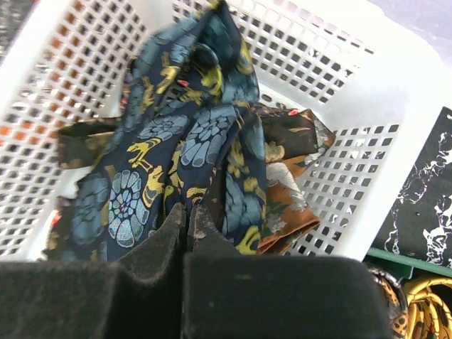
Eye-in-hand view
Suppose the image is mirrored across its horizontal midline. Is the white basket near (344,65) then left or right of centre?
right
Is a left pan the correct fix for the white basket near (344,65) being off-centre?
no
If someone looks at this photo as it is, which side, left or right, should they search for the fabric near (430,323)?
right
